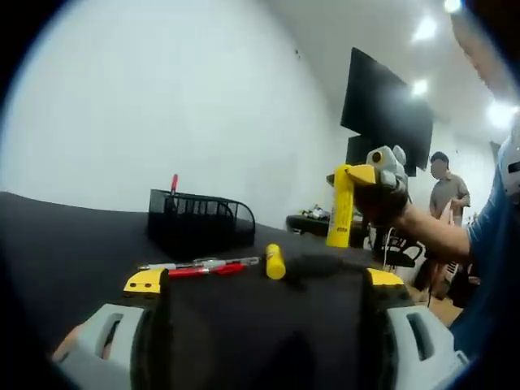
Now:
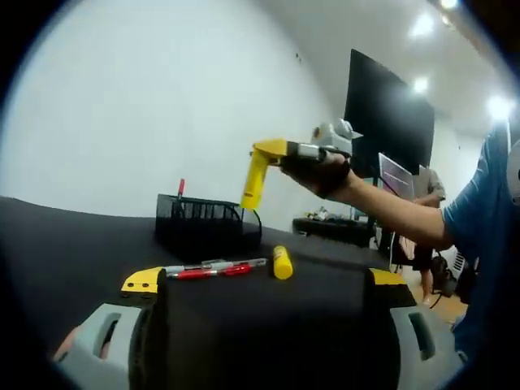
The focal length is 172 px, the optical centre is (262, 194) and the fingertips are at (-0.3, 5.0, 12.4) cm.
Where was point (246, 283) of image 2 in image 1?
[239, 282]
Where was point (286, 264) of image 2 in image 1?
[279, 264]
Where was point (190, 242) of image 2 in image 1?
[182, 239]
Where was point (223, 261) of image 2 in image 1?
[215, 259]
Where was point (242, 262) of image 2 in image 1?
[234, 261]
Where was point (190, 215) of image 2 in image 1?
[183, 211]
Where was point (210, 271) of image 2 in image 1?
[202, 270]
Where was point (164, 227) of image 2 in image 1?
[156, 222]
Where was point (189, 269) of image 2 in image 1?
[181, 267]
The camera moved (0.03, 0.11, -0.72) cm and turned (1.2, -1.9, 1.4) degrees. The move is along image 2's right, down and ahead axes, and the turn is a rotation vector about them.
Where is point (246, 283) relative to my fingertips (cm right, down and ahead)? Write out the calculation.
Match in image 1: (239, 282)
Lens distortion: small
Without the rotation = (239, 282) rotated by (-1.2, 1.9, -1.4) degrees = (247, 287)
Shift in y = 287 - 283 = 4 px, too small to triangulate
Depth: about 21.4 cm
Right of the camera: about -2.2 cm
Down from the camera: about 12.1 cm
Offset = (right, down, depth) - fingertips = (-2.2, 12.1, 21.4) - (-0.3, 5.0, 12.4) = (-1.9, 7.1, 9.0) cm
Between the fingers? no
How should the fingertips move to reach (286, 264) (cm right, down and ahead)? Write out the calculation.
Match in image 1: (279, 264)
Lens distortion: small
Without the rotation = (279, 264) rotated by (-1.2, 1.9, -1.4) degrees = (287, 268)
Shift in y = 268 - 264 = 4 px, too small to triangulate
Depth: about 24.7 cm
Right of the camera: about 3.6 cm
Down from the camera: about 10.7 cm
Offset = (right, down, depth) - fingertips = (3.6, 10.7, 24.7) - (-0.3, 5.0, 12.4) = (3.9, 5.7, 12.3) cm
Between the fingers? no
